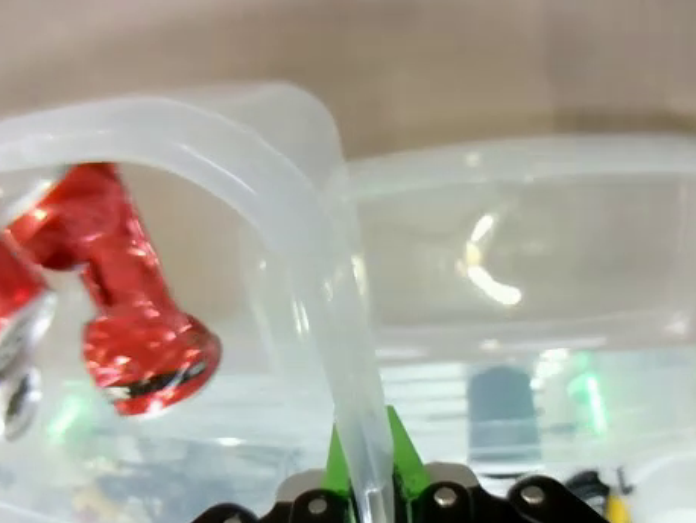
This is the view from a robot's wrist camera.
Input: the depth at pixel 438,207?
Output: approximately 36.7 cm
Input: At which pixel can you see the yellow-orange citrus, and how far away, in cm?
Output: no yellow-orange citrus in view
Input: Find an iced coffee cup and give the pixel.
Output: not in frame
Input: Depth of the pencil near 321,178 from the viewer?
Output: no pencil in view
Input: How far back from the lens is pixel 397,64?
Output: approximately 32.2 cm
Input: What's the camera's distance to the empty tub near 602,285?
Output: approximately 37.7 cm
